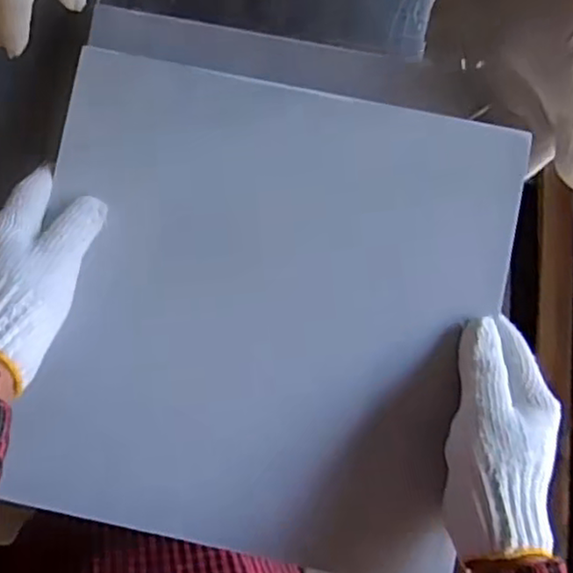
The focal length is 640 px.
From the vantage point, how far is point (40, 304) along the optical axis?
0.34 m

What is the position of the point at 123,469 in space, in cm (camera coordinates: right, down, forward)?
(-11.0, 12.0, 43.7)

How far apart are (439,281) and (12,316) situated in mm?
273

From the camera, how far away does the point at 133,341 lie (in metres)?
0.45

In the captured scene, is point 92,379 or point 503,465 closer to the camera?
point 503,465

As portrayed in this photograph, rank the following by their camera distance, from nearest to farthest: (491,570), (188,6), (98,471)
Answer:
(491,570)
(98,471)
(188,6)

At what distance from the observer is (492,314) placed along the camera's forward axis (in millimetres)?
443

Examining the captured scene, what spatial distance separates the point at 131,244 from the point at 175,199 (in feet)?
0.14

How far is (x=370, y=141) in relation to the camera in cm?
43.9

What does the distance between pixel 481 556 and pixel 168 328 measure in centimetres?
22.6

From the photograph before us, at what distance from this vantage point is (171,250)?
445mm

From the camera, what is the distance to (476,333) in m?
0.43

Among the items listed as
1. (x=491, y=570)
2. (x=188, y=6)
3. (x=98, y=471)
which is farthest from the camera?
(x=188, y=6)

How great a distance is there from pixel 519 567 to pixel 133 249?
0.29 meters

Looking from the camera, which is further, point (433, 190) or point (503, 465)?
point (433, 190)

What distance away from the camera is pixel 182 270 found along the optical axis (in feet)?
1.47

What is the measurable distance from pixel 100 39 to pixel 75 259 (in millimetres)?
192

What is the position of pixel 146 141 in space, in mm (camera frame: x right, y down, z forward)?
(-96, -99, 421)

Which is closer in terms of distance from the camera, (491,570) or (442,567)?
(491,570)

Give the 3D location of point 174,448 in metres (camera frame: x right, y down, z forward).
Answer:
(-0.077, 0.107, 0.444)

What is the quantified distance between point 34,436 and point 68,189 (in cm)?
16.5

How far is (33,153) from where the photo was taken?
19.75 inches

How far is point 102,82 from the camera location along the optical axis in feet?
1.31
